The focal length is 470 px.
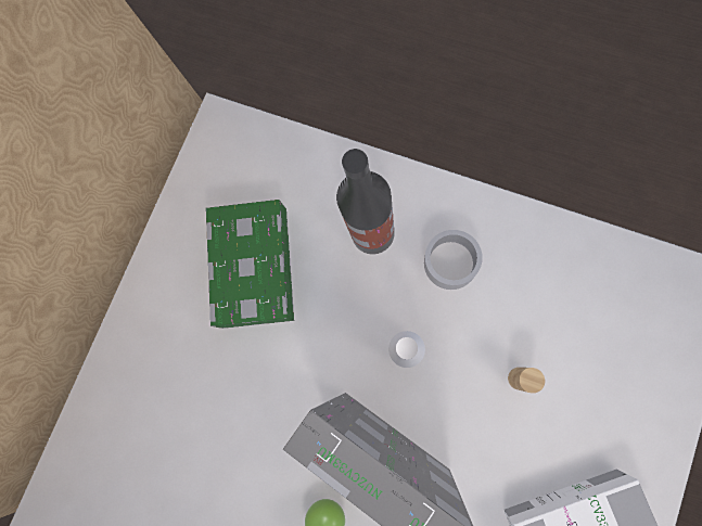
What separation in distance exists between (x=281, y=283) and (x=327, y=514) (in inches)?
14.32

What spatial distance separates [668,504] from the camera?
68.4 cm

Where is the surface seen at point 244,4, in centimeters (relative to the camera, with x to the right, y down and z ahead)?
(-41.8, -102.1, 194.3)

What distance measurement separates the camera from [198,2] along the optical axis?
196.9 centimetres

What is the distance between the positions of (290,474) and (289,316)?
0.260 metres

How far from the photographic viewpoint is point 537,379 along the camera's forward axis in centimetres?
67.2

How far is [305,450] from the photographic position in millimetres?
483

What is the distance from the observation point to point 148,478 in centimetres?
78.7

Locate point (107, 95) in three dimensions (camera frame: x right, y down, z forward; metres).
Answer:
(-0.378, -0.259, 0.769)

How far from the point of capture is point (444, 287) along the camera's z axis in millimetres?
787

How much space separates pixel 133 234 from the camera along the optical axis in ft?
3.073

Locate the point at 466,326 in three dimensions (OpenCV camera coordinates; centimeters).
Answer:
(19.5, 10.9, 77.8)

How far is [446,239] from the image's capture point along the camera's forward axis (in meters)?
0.789

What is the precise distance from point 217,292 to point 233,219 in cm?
12.6

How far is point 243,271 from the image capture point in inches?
31.08
